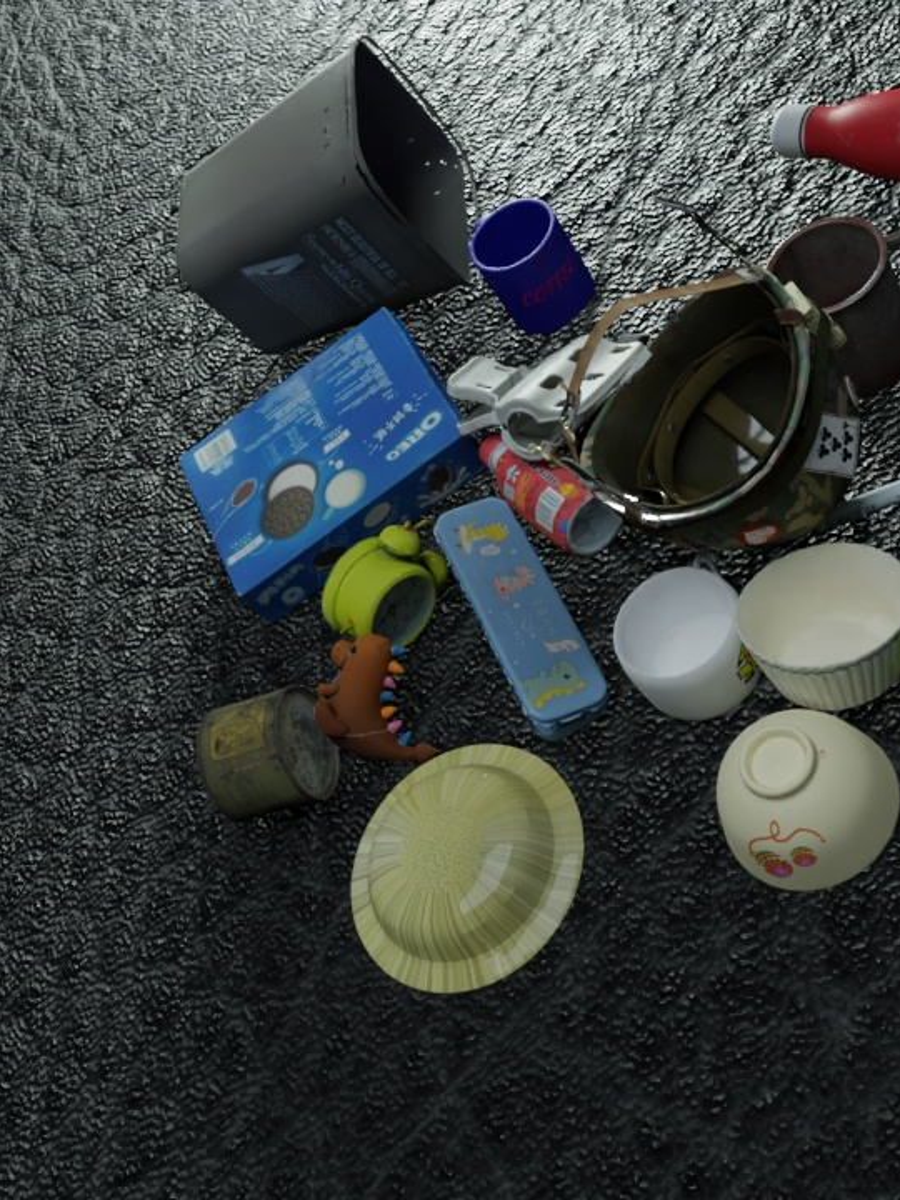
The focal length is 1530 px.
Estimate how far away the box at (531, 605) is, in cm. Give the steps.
Opposite edges: (466, 504), (580, 727)
Physical size ~ 18.6 cm
Size in pixels = sqrt((580 - 466)**2 + (727 - 504)**2) = 250 px
Depth = focal length * physical size / size in pixels = 1530 * 18.6 / 250 = 113.8 cm
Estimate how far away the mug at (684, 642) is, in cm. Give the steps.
Opposite edges: (684, 566), (684, 720)
Physical size ~ 10.7 cm
Size in pixels = 720 - 566 = 154 px
Depth = focal length * physical size / size in pixels = 1530 * 10.7 / 154 = 106.3 cm
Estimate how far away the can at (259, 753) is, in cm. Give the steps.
Opposite edges: (203, 781), (338, 747)
Physical size ~ 10.6 cm
Size in pixels = sqrt((338 - 203)**2 + (781 - 747)**2) = 139 px
Depth = focal length * physical size / size in pixels = 1530 * 10.6 / 139 = 116.7 cm
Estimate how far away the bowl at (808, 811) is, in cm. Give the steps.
Opposite edges: (716, 800), (899, 800)
Physical size ~ 11.7 cm
Size in pixels = 899 - 716 = 183 px
Depth = focal length * physical size / size in pixels = 1530 * 11.7 / 183 = 97.8 cm
